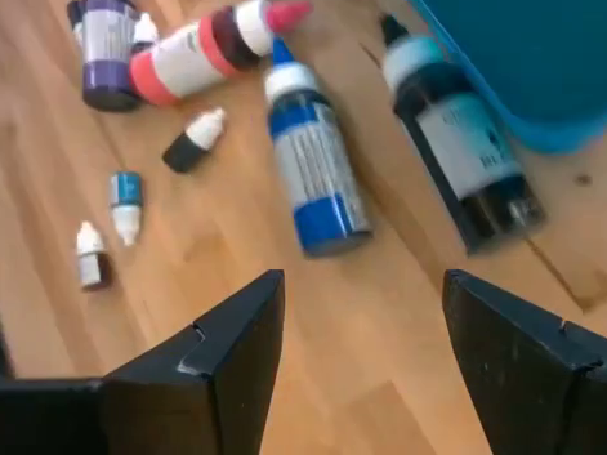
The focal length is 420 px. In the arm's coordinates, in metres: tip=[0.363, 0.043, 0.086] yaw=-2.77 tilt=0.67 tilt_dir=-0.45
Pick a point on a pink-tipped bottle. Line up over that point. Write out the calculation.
Pink-tipped bottle: pixel (219, 47)
Spot straight below the gripper: (454, 284)
Offset right in the image ~ -0.117 m
Offset up in the image ~ 0.129 m
Image right, in the arm's axes = (cos(yaw), sin(yaw)) = (cos(-2.77), sin(-2.77)) = (-0.932, -0.363)
Image up, in the arm's axes = (-sin(yaw), cos(yaw)) = (0.363, -0.932)
Move = offset right * image right + offset up * image up = -0.117 * (-0.932, -0.363) + 0.129 * (0.363, -0.932) = (0.156, -0.078) m
New position = tip + move = (0.363, 0.043) + (0.156, -0.078) = (0.519, -0.035) m
Distance to move = sqrt(0.156**2 + (-0.078)**2) = 0.174 m
Lined up before the move (within 0.02 m)? 0.174 >= 0.02, so no
